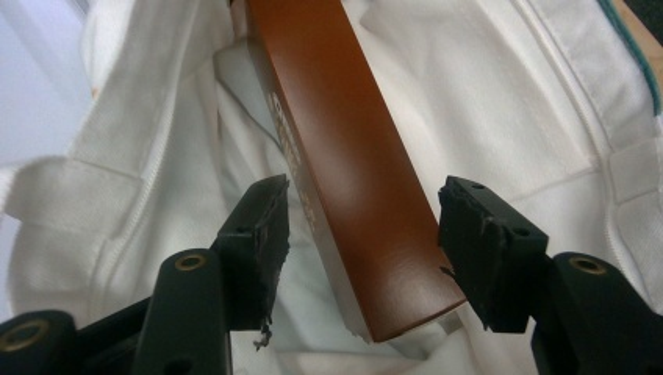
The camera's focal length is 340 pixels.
which is nearer, the box at column 344, row 141 or point column 211, row 58
Answer: The box at column 344, row 141.
Distance of point column 224, row 196 from the lens?
Answer: 7.2 inches.
Which lies at the greater depth: point column 143, row 42 or point column 396, row 311?
Answer: Point column 396, row 311.
Compute the depth of point column 499, row 307 in camera coordinates.
Answer: 3.0 inches.
